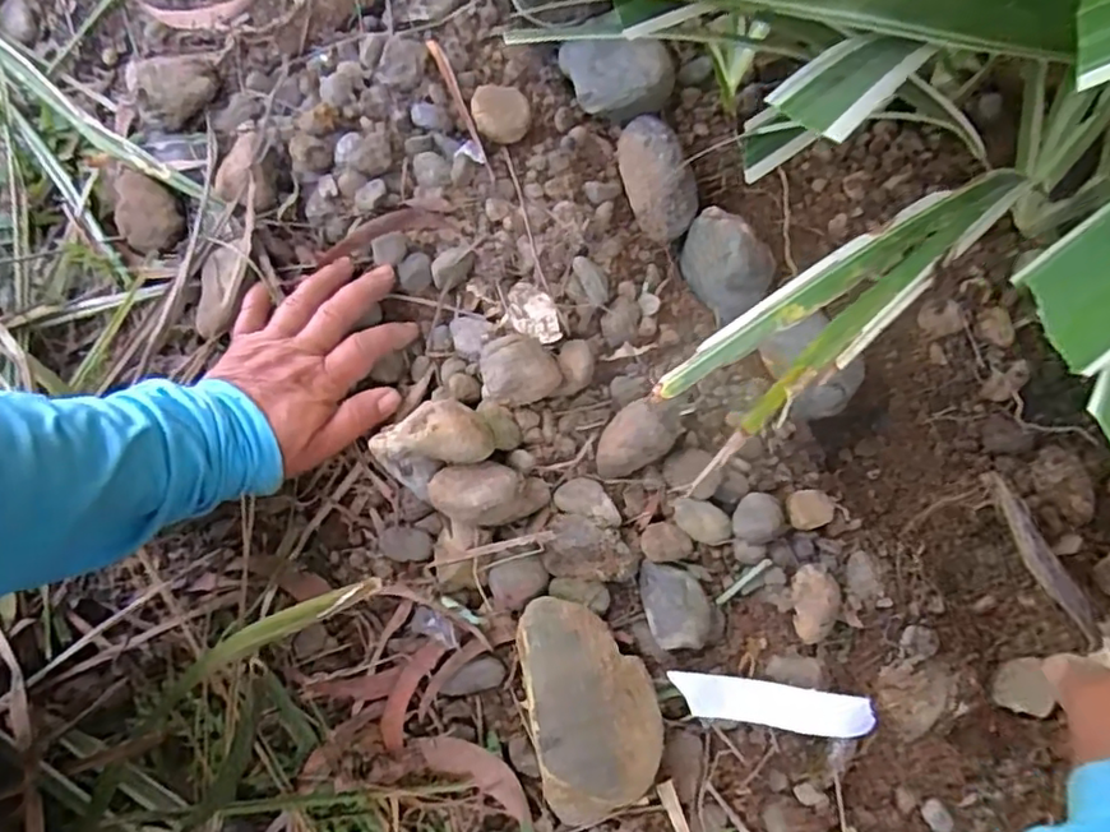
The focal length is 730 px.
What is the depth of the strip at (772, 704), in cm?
43.0
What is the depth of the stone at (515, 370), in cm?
46.0
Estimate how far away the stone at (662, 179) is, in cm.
50.2
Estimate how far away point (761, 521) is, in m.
0.439
